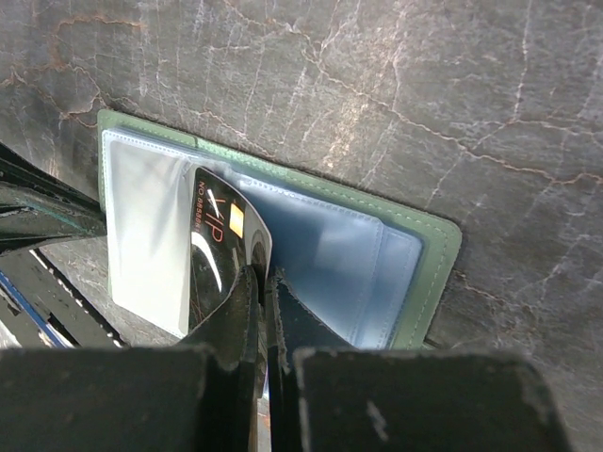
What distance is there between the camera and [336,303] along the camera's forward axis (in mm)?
145

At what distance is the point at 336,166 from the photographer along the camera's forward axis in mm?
132

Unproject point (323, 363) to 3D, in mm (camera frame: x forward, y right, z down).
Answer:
(34, 2, 11)

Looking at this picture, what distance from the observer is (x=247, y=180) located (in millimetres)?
148

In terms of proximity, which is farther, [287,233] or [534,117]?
[287,233]

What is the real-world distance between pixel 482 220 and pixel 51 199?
17.5 cm

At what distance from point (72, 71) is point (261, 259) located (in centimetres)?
13.7

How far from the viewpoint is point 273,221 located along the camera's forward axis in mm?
147

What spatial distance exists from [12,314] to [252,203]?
0.267 m

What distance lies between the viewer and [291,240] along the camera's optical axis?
0.479 ft

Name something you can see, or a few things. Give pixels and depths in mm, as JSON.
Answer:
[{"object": "card holder", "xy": [437, 254], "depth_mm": 124}]

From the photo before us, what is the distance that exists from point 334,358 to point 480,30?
0.320 ft

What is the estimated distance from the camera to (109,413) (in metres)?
0.030

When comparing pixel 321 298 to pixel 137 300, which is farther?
pixel 137 300

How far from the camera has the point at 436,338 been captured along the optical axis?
0.132 m

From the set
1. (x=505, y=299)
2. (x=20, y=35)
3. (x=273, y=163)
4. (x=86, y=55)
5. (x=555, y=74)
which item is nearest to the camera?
(x=555, y=74)

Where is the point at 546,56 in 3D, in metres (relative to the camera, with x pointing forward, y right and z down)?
(0.097, 0.056, -0.039)

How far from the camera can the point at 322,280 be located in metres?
0.145
